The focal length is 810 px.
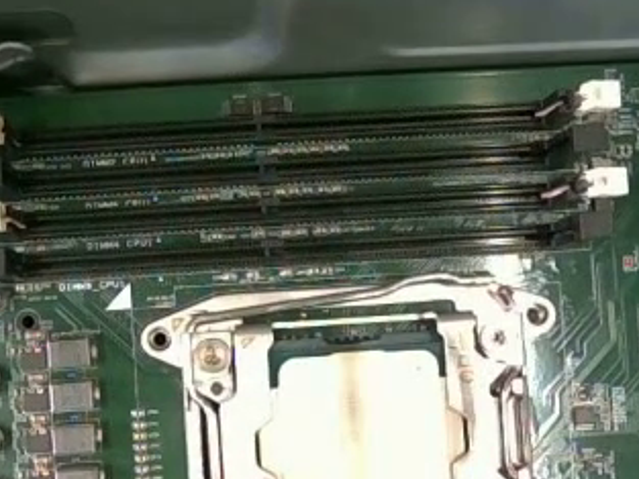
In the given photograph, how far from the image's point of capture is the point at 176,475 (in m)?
0.190

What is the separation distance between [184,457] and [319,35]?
0.104m

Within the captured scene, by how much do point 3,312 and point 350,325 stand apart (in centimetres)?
8.5

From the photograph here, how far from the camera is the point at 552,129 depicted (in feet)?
0.688

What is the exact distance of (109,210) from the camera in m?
0.195

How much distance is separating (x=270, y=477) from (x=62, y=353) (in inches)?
2.26

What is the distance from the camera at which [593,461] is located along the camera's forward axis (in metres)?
0.205

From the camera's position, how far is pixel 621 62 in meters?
0.224

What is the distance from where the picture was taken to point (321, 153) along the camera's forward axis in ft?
0.672

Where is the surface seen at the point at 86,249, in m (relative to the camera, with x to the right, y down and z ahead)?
(-0.057, 0.002, 0.194)

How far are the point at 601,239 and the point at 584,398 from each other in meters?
0.040

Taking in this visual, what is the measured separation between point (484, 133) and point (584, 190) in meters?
0.028

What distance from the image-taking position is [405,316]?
200mm

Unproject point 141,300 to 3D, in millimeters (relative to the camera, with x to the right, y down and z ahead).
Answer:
(-44, 15, 195)

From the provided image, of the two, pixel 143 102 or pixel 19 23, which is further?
pixel 143 102

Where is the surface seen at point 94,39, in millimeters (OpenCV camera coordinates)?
(-51, -45, 186)

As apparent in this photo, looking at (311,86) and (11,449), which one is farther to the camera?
(311,86)

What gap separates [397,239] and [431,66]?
1.80 inches

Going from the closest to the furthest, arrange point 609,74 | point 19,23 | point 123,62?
point 19,23
point 123,62
point 609,74

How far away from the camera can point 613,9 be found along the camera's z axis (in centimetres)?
19.3

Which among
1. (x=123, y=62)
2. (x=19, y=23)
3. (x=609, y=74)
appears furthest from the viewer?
(x=609, y=74)

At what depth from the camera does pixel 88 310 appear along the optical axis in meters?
0.193
